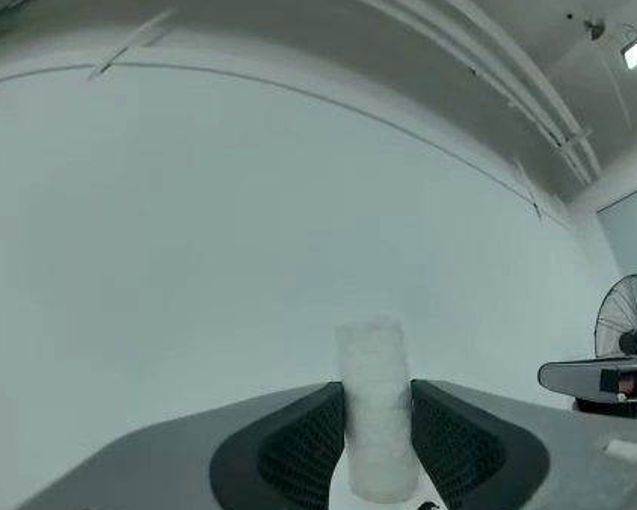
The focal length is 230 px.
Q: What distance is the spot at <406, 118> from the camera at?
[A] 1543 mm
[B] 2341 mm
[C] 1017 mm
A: [C]
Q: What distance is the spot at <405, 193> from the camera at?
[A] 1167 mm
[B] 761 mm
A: [B]
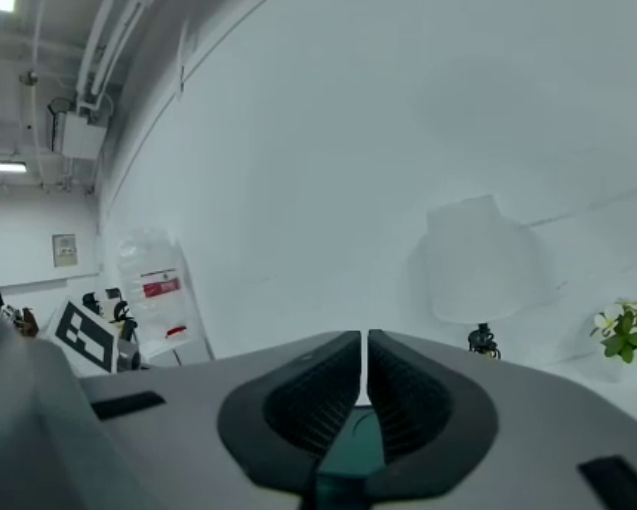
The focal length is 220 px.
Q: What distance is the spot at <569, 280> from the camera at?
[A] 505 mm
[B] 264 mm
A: [B]
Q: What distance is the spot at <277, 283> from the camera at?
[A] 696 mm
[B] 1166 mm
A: [A]
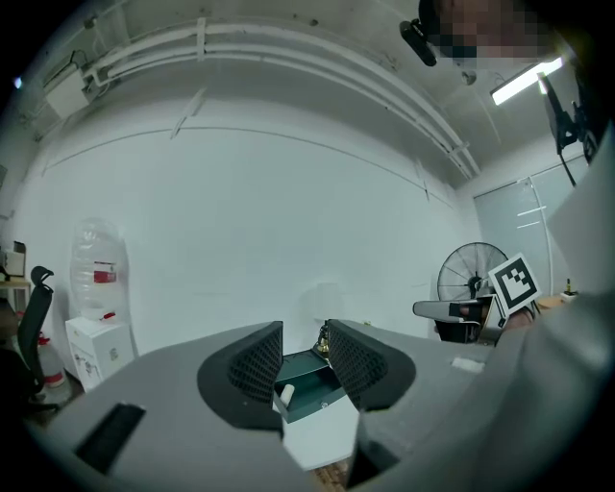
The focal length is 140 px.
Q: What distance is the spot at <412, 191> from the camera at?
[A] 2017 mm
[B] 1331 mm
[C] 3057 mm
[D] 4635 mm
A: [B]
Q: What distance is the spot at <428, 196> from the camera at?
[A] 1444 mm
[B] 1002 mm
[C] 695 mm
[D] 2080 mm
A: [A]
